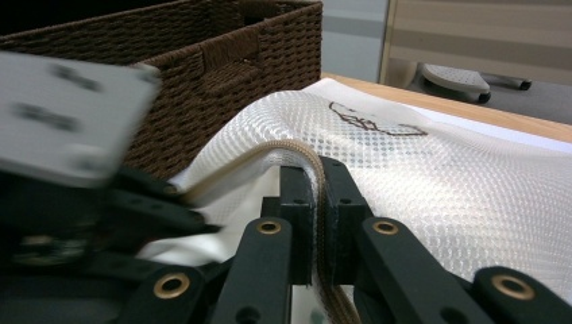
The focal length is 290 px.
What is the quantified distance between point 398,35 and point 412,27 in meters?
0.062

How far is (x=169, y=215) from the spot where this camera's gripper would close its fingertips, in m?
0.081

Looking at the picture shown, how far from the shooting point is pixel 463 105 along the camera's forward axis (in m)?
0.414

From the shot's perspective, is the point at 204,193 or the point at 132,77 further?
the point at 204,193

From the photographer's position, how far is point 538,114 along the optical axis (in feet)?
4.518

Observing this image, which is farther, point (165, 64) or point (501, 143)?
point (501, 143)

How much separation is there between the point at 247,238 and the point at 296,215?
0.059 feet

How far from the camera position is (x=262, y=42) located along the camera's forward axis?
0.345 meters

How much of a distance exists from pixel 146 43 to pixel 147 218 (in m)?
0.432

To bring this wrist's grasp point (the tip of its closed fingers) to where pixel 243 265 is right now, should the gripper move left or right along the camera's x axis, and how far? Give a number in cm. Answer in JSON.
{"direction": "left", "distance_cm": 1.7}

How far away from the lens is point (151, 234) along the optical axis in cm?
14.8

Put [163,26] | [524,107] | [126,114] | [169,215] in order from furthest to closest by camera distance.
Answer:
[524,107], [163,26], [169,215], [126,114]

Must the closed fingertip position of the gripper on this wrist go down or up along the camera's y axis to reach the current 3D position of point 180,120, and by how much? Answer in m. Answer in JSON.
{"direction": "up", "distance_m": 0.047}

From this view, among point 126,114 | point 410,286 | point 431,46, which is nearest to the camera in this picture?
point 410,286

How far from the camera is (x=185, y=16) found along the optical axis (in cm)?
51.5

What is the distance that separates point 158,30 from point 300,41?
25.6 cm

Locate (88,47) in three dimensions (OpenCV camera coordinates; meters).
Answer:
(-0.284, -0.164, 0.419)

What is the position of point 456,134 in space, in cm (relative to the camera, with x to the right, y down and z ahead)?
(19.7, -3.1, 33.5)

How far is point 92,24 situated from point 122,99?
1.357 feet

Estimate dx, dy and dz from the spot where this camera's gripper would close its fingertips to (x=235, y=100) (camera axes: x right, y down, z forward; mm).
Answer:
(-67, -78, 230)

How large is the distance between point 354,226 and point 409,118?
33.6 centimetres

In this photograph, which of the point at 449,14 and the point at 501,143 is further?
the point at 449,14

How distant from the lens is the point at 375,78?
54.79 inches

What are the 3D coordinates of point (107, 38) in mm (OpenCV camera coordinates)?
(-265, -183, 433)

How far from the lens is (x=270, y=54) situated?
0.362m

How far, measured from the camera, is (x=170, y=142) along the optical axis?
0.959ft

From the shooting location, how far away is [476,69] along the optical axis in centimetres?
117.8
